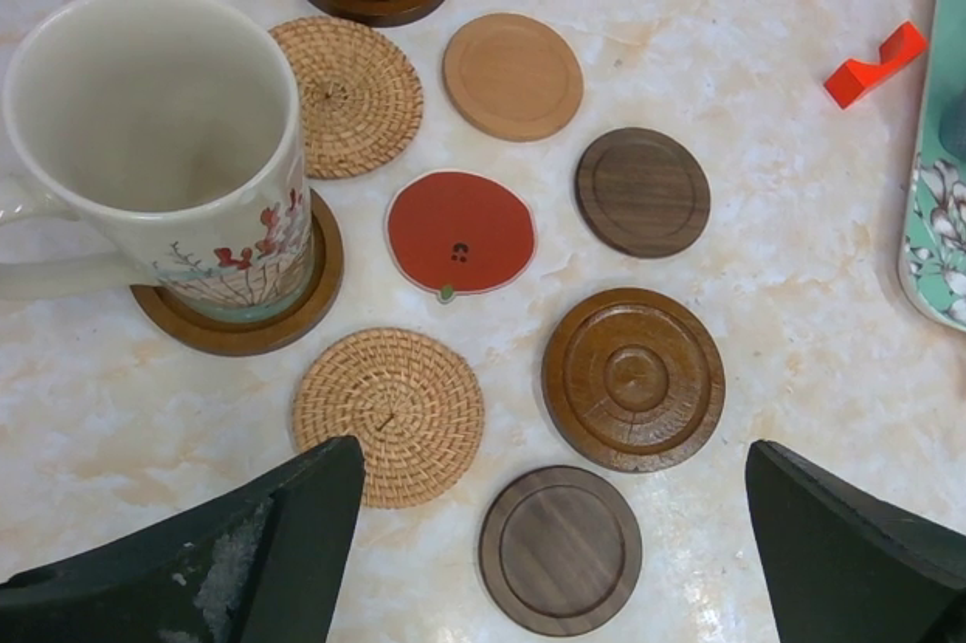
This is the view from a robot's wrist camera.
Compared with the left side of the image, does the right side show more or less of the cream mug?
Less
Does the right side of the frame lie nearer to the cream mug than the left side does?
No
